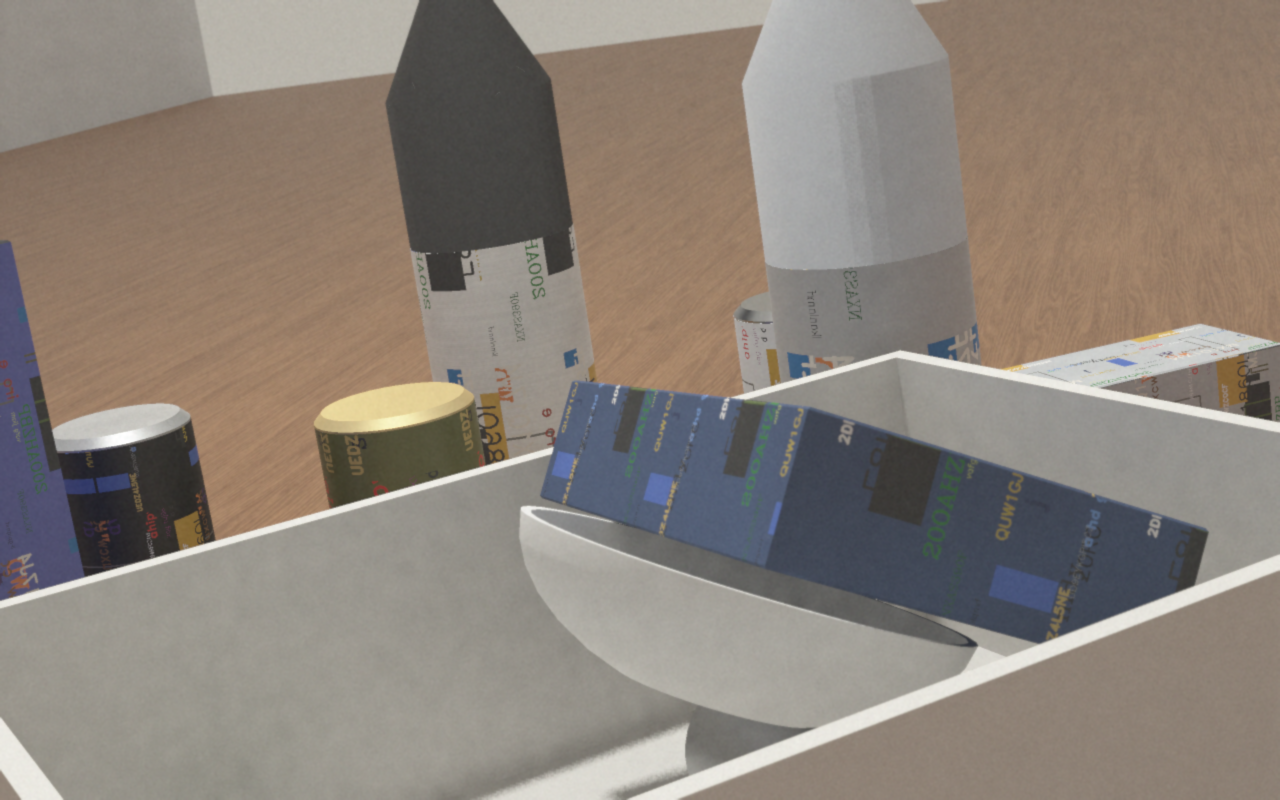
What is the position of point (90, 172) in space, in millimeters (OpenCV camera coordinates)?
(-1030, -427, 3735)

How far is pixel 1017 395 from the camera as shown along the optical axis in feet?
2.448

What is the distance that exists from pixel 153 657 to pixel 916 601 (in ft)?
0.926

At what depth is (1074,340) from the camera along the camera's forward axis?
1308 millimetres

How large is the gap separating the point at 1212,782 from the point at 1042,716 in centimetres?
6.3

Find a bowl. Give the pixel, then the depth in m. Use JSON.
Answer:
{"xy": [729, 626], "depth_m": 0.512}

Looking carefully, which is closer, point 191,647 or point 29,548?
point 191,647

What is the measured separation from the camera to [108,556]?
2.886ft

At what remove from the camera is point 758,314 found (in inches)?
36.65

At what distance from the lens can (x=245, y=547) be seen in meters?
0.685

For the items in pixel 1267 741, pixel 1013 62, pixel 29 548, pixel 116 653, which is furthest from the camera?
pixel 1013 62

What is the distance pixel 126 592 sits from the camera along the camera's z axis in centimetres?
66.7

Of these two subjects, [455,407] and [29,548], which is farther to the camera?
[455,407]

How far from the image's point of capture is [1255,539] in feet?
2.146

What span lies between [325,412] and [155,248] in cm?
164.7

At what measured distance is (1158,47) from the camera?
10.261 ft

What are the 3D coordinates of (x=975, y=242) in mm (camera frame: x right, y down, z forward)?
(288, -135, 1707)

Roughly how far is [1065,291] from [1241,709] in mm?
971
